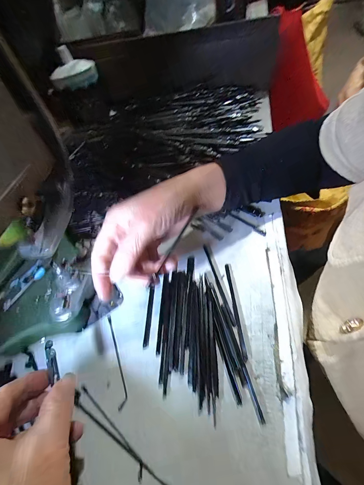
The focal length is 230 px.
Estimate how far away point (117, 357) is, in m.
0.227
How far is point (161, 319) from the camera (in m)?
0.242
